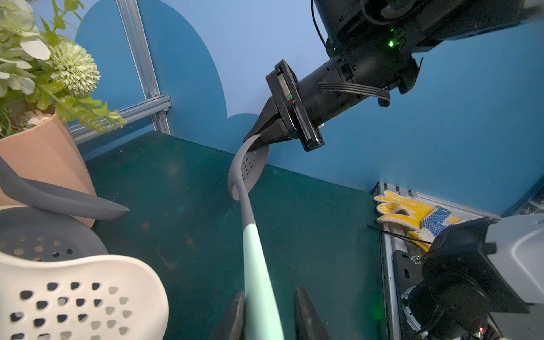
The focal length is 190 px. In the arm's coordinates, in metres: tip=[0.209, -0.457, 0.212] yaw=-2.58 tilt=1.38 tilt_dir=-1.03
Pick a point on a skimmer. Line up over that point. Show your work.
Skimmer: pixel (252, 238)
Spot straight below the gripper: (268, 292)
Gap right in the image ≈ -0.010 m
Gap up in the image ≈ 0.027 m
Image right, in the arm's axes = (cos(yaw), sin(yaw)) = (cos(-2.58), sin(-2.58)) = (-0.846, -0.533)
Image up, in the arm's axes = (-sin(yaw), cos(yaw)) = (0.533, -0.846)
Move = gap right · image right + gap up · image up = -0.010 · (-0.846, -0.533) + 0.027 · (0.533, -0.846) = (0.023, -0.018) m
New position = tip + move = (0.209, -0.457) + (0.023, -0.018) = (0.232, -0.475) m
Length of the move = √(0.023² + (-0.018)²) = 0.029 m
Lined up to begin with (within 0.02 m)? 0.029 ≥ 0.02, so no
